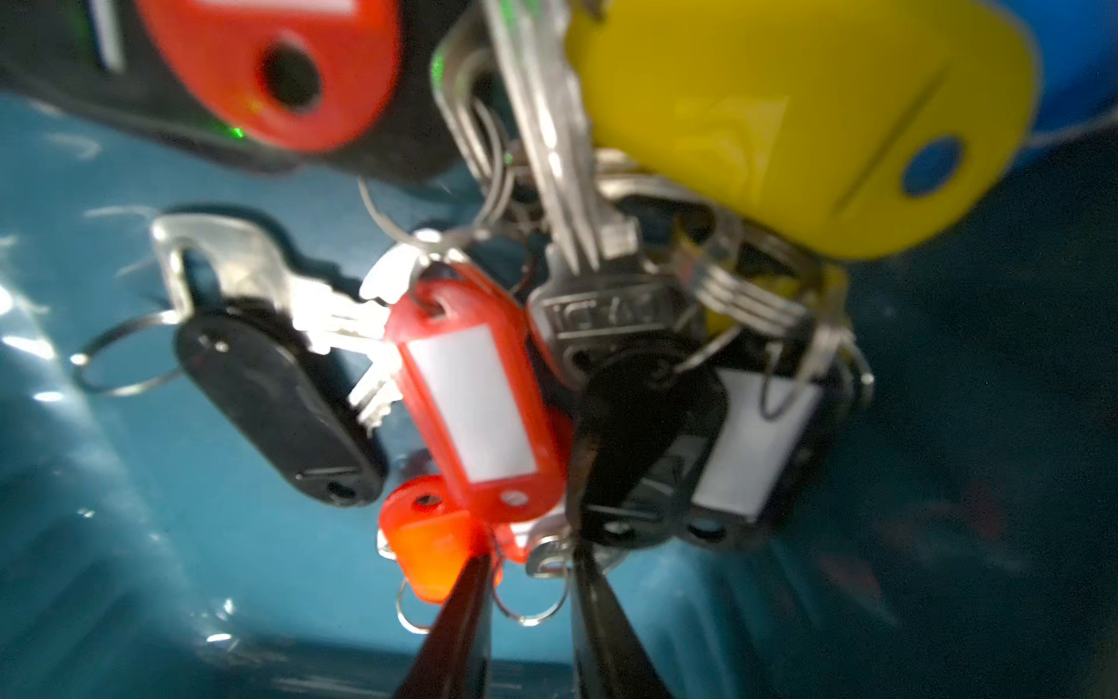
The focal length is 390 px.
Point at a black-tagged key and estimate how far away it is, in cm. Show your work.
Pixel: (250, 365)
Edge pixels: (206, 312), (377, 497)
Apparent span = sqrt((377 - 206)^2 + (497 - 312)^2) = 252 px
True span ≈ 4.6 cm
Distance from the camera = focal length * true span / apparent span = 390 * 4.6 / 252 = 7.1 cm
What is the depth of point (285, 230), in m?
0.060
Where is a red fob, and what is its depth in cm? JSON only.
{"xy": [467, 384], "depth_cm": 5.8}
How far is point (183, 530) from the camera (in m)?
0.105
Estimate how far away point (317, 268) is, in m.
0.063
